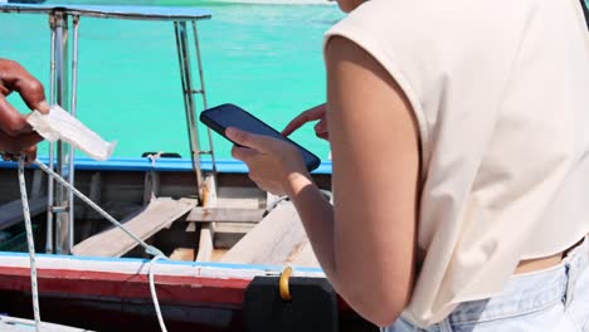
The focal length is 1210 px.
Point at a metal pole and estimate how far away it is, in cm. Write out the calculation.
Position in the image: (59, 145)
Edges: (59, 253), (62, 14)
Apparent size = sqrt((62 - 59)^2 + (253 - 14)^2) = 239 px
True size ≈ 85.0 cm
Depth = focal length * true size / apparent size = 1210 * 85.0 / 239 = 430.3 cm
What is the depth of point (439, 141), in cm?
198.4
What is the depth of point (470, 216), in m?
2.046
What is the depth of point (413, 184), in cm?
199.8
